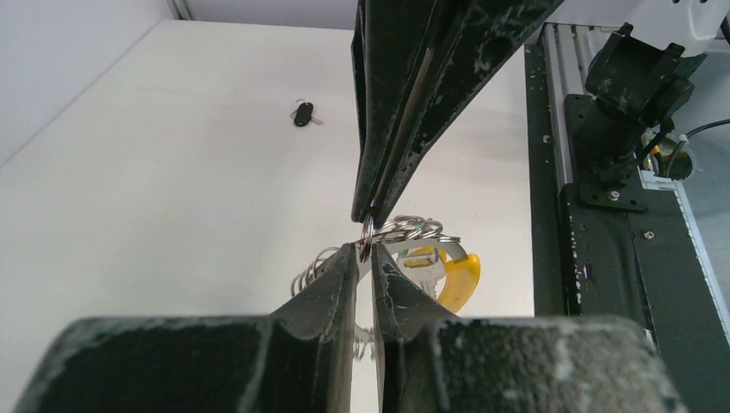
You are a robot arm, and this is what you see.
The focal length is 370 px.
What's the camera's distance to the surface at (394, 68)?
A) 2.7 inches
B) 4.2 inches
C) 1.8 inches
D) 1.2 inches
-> B
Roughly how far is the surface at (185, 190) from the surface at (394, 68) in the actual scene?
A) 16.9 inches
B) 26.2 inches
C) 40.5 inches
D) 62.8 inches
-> A
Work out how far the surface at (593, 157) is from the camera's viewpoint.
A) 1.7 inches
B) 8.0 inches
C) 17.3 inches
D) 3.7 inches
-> C
